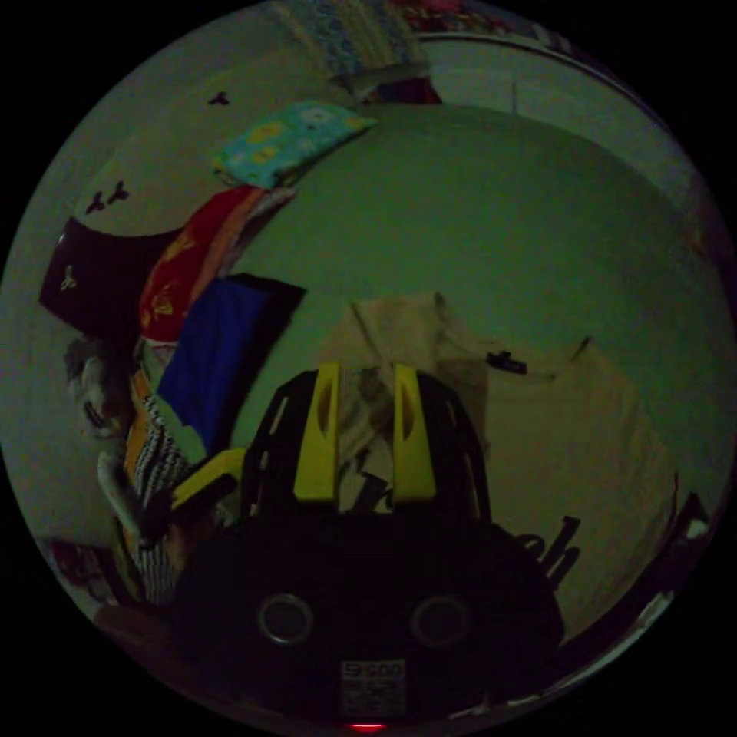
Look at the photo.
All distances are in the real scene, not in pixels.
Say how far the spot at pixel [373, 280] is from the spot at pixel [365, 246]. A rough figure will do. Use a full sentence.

distance from the spot at pixel [373, 280] to the spot at pixel [365, 246] is roughly 76 mm

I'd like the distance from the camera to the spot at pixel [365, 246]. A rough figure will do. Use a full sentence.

Along the camera's viewing axis, the spot at pixel [365, 246] is 307 mm out.

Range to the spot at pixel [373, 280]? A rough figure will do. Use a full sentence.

The distance between the lens and the spot at pixel [373, 280] is 285 mm.

